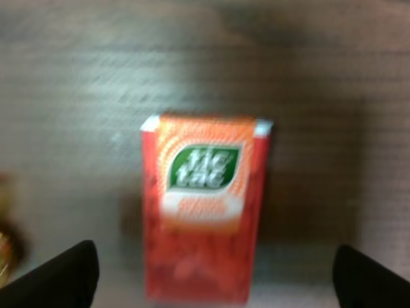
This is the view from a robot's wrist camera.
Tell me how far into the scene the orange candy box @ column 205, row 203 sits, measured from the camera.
About 9.3 centimeters
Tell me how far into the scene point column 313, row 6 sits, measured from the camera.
About 9.2 centimeters
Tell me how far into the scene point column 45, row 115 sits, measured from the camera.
About 10.1 centimeters
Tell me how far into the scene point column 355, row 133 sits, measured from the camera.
About 10.0 centimeters
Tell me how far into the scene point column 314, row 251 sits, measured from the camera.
About 11.0 centimeters
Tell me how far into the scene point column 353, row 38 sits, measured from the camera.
About 9.4 centimeters
